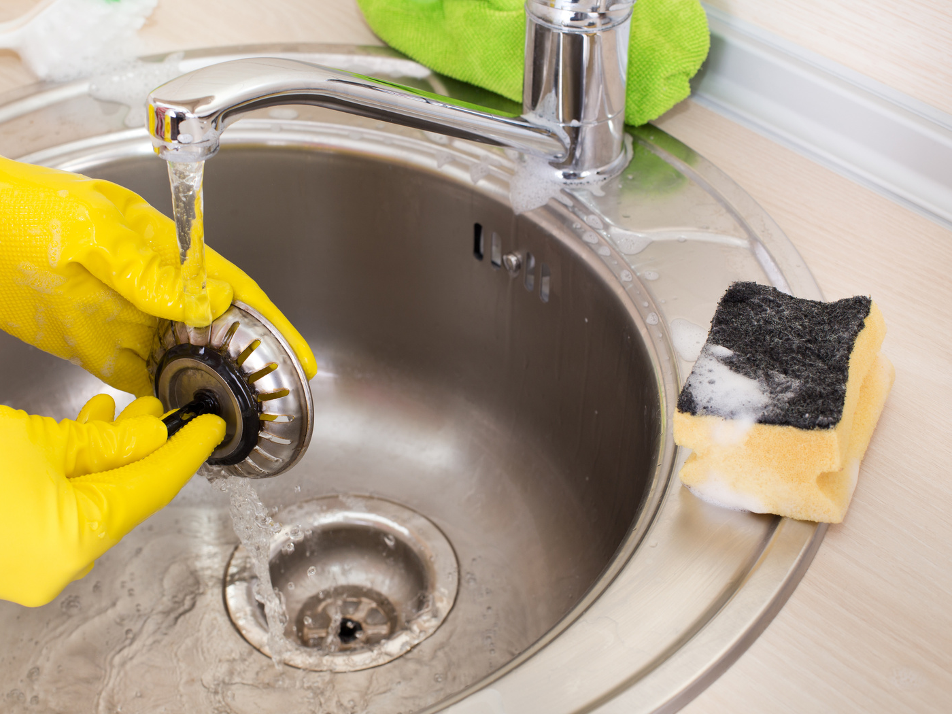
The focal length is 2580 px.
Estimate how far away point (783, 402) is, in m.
0.928
